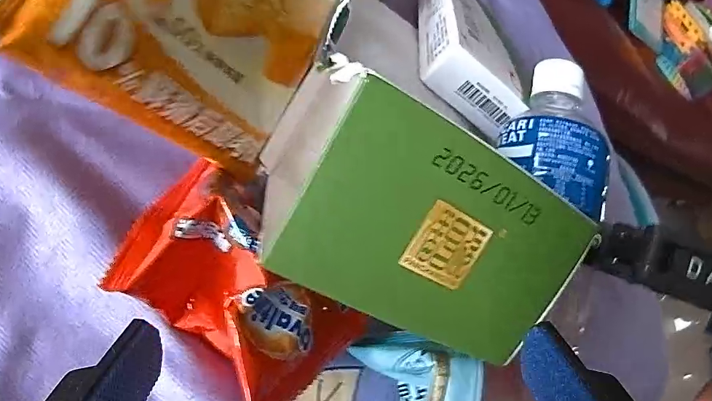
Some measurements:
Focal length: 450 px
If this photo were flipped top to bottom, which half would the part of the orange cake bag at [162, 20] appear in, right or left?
Left.
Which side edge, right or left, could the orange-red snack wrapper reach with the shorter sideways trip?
Left.
